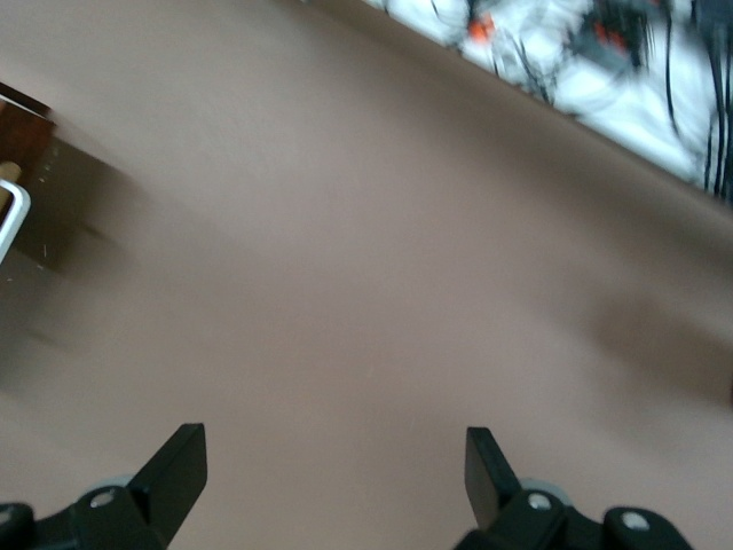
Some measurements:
Operator: What is the depth value of the point at column 586, row 120, in inches?
Robot: 22.6 inches.
Operator: What's the distance to the point at column 596, row 406 from the camera position, in inches?
Robot: 24.3 inches.
Operator: Give me the range from the camera to the point at column 361, row 312. (Unit: inches)
Robot: 24.5 inches.
Operator: Could you check if the point at column 140, row 100 is closer to the camera than 40 inches? True or false?
Robot: True.
Operator: Does the gap between the lens and the point at column 629, row 55 exceed 10 inches? True or false?
Robot: True.
Operator: Taking depth into account, what's the distance between the point at column 361, row 312 and the point at column 586, row 120, in inches?
Robot: 15.4 inches.
Operator: Kindly provide the distance between the point at column 308, row 215 and the point at column 629, row 55. (Unit: inches)
Robot: 18.1 inches.
